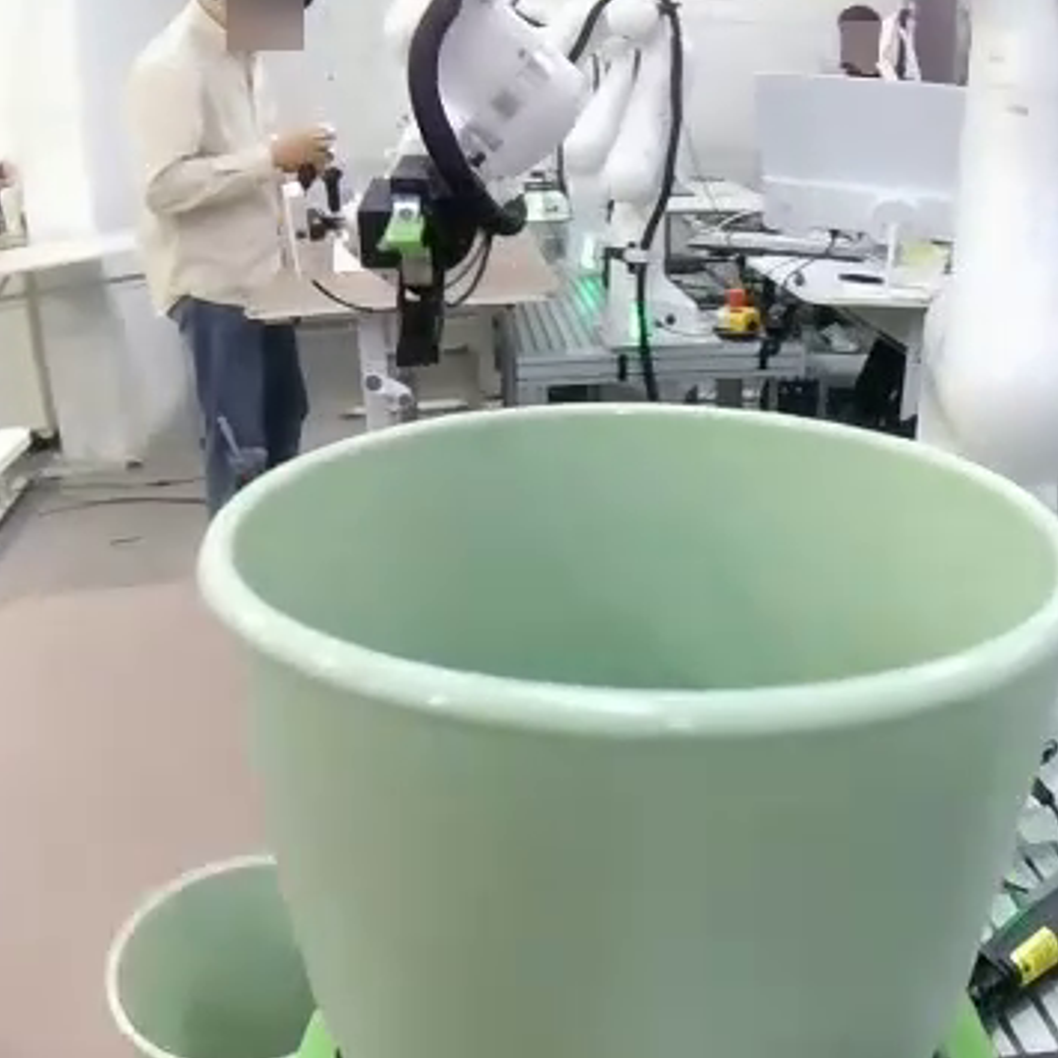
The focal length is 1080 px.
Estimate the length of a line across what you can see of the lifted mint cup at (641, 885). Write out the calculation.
Physical size ≈ 5.9 cm
Endpoints: (284, 885), (996, 885)
Apparent size = 996 - 284 = 712 px
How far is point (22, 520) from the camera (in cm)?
315.6
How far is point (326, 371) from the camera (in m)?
3.563
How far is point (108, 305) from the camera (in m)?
3.194
